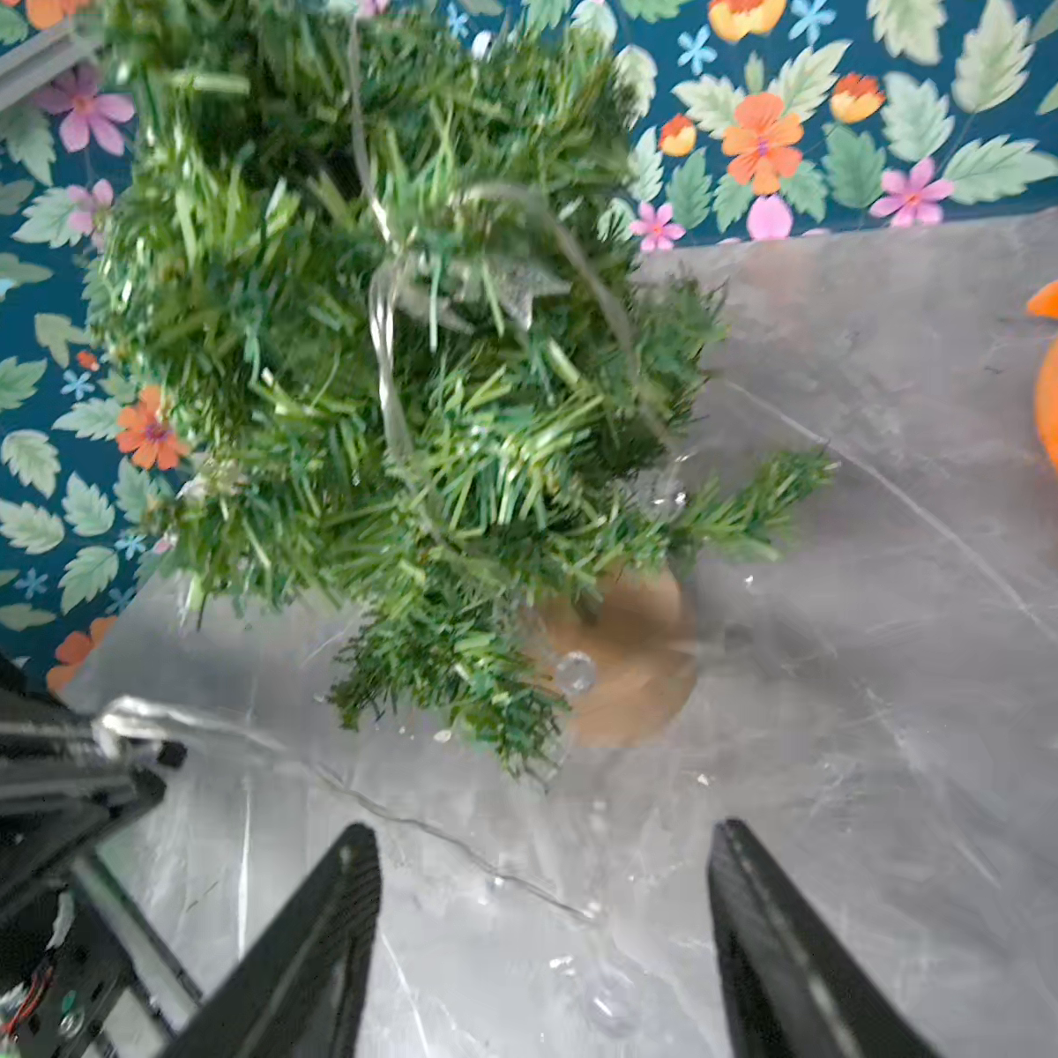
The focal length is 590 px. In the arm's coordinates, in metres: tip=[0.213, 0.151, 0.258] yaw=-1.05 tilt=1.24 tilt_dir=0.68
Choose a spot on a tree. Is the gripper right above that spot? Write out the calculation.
Tree: at (361, 280)
Going straight down, the gripper lands at: (757, 1011)
Gap right in the image ≈ -0.031 m
Gap up in the image ≈ 0.121 m
Image right, in the arm's axes = (cos(yaw), sin(yaw)) = (cos(-1.05), sin(-1.05)) = (0.498, -0.867)
Image up, in the arm's axes = (-sin(yaw), cos(yaw)) = (0.867, 0.498)
Move = gap right × image right + gap up × image up = -0.031 × (0.498, -0.867) + 0.121 × (0.867, 0.498) = (0.089, 0.087) m
New position = tip + move = (0.213, 0.151) + (0.089, 0.087) = (0.302, 0.238) m
Length of the move = √(0.089² + 0.087²) = 0.124 m
Lined up (within 0.02 m)? 0.124 ≥ 0.02, so no
